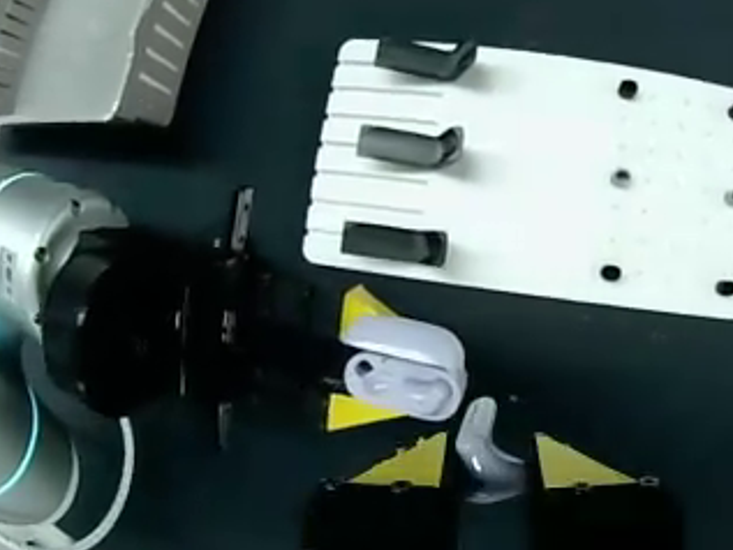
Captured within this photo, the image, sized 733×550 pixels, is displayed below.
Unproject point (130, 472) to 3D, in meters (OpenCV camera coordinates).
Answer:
(-0.210, 0.163, 0.358)

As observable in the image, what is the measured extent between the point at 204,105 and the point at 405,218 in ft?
0.661

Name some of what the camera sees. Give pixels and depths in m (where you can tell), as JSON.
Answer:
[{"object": "small white earbud", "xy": [484, 444]}, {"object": "case", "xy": [403, 363], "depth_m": 0.196}]

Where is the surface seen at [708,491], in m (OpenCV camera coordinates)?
(0.230, 0.161, 0.258)

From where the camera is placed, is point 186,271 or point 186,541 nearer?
point 186,271

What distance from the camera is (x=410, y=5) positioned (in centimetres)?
31.9

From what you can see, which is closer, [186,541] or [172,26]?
[172,26]

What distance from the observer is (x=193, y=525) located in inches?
15.26

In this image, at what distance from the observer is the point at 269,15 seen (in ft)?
1.168

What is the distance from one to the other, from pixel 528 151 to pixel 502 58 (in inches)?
2.64

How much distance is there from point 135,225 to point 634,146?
0.395 metres

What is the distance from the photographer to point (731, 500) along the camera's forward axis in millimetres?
252

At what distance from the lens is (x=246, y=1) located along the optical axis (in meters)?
0.364

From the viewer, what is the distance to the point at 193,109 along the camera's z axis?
37.6 cm

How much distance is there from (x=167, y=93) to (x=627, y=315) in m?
0.390

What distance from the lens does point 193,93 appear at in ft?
1.238

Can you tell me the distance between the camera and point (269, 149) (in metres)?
0.352
